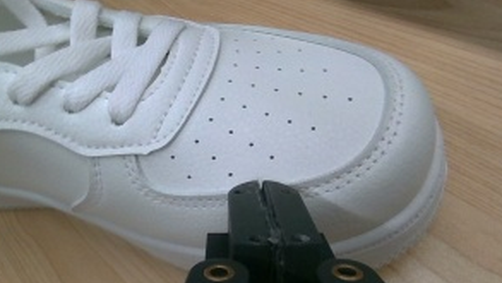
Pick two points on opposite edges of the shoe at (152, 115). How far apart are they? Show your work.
True size: about 8.7 cm
Endpoints: (132, 240), (168, 18)
Apparent size = sqrt((168 - 132)^2 + (240 - 18)^2) = 225 px
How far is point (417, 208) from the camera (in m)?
0.113
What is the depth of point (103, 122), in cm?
12.4
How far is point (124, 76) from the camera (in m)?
0.130
